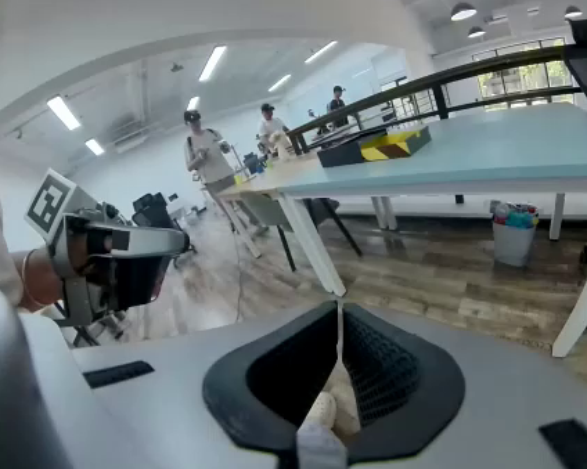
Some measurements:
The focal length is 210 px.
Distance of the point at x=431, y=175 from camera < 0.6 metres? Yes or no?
yes
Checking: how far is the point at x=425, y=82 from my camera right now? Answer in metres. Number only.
0.85
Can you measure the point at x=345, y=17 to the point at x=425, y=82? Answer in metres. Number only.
2.67
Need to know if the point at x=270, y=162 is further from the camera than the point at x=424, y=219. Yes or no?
yes
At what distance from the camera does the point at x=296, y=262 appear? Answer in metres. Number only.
1.82
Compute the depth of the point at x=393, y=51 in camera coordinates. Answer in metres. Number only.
3.49
